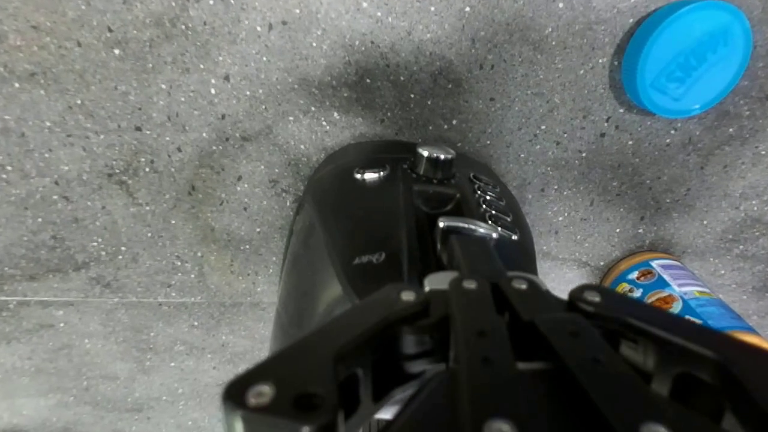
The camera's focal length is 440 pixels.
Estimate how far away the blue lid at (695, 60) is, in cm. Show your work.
Physical span ≈ 7.6 cm
Endpoints: (637, 31), (737, 81)
Apparent span = sqrt((737 - 637)^2 + (81 - 31)^2) = 112 px
Distance = focal length * physical span / apparent span = 440 * 7.6 / 112 = 29.9 cm
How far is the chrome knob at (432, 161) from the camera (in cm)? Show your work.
Physical span ≈ 2.2 cm
Endpoints: (413, 160), (453, 164)
Apparent span = sqrt((453 - 413)^2 + (164 - 160)^2) = 40 px
Distance = focal length * physical span / apparent span = 440 * 2.2 / 40 = 24.2 cm
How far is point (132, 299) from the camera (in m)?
0.36
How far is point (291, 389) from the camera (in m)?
0.09
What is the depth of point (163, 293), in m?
0.36
